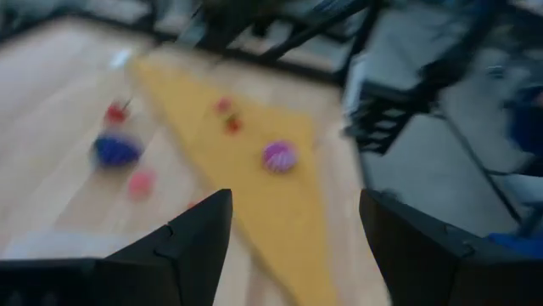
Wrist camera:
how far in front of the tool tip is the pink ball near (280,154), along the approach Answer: 321 millimetres
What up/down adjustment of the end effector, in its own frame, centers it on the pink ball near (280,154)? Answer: down by 95 millimetres
